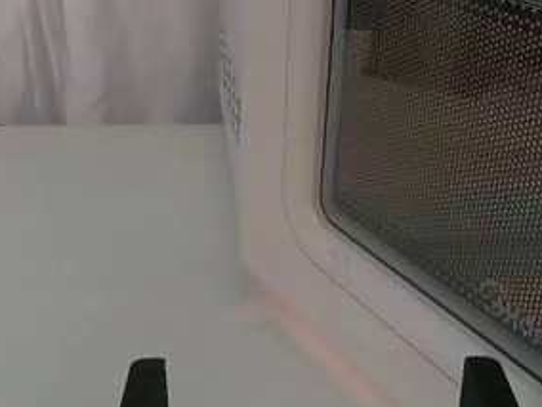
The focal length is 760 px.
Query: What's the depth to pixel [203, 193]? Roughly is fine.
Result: 52cm
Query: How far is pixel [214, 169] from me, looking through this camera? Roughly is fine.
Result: 55cm
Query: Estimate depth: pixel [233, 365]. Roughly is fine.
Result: 36cm
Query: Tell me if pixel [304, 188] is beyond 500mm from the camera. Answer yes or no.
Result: no
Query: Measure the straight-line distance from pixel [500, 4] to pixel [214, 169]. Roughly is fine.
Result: 35cm
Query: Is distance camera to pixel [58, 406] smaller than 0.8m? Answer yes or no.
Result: yes
